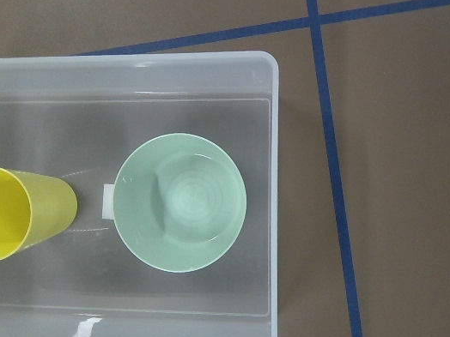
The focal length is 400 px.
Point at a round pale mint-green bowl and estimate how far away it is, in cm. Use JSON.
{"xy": [181, 199], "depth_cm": 39.1}
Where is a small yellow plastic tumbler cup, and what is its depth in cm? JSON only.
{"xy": [38, 205], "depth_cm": 33.7}
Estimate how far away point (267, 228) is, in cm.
38.2
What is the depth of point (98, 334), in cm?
36.6
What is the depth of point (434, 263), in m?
0.366
